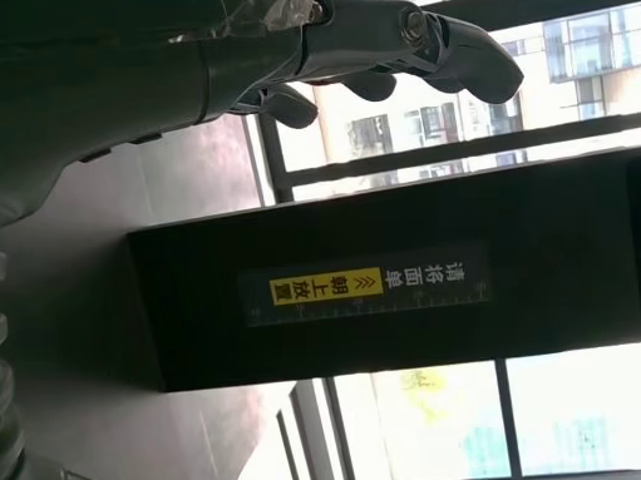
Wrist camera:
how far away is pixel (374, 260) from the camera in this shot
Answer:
~38.3 cm
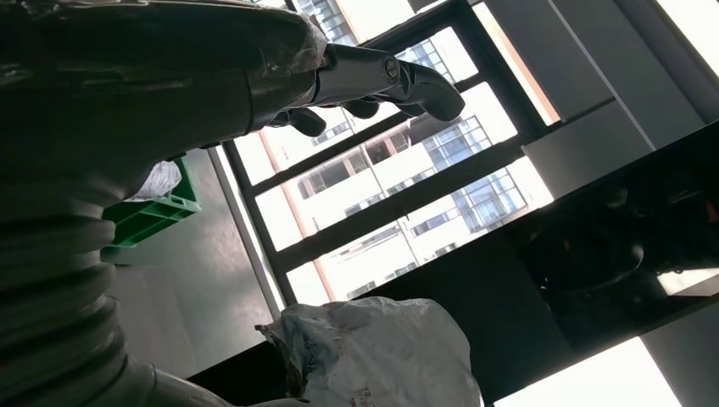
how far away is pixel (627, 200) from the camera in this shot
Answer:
~32.7 cm
